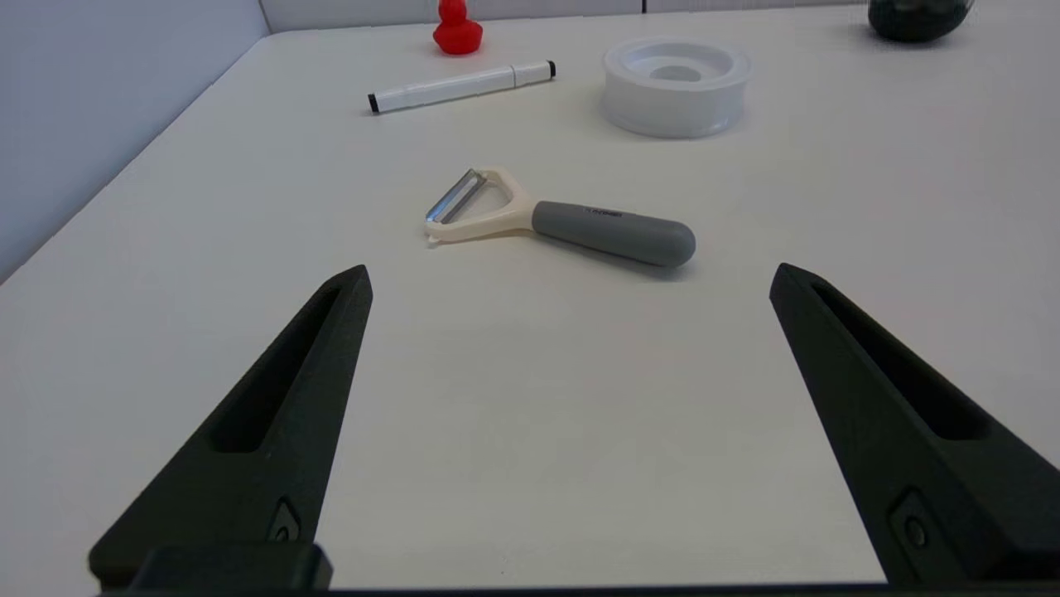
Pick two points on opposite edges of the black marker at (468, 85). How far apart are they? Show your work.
True size ~ 15.4 cm
Edges: (370, 104), (554, 69)
Size in the image = sqrt((554 - 370)**2 + (104 - 69)**2) = 187 px
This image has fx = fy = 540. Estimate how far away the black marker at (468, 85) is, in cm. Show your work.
Distance from the camera = focal length * true size / size in the image = 540 * 15.4 / 187 = 44.5 cm
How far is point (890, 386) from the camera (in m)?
0.082
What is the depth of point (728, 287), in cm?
25.9
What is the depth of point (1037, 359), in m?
0.219
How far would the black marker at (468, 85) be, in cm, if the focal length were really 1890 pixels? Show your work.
Distance from the camera = focal length * true size / size in the image = 1890 * 15.4 / 187 = 155.6 cm
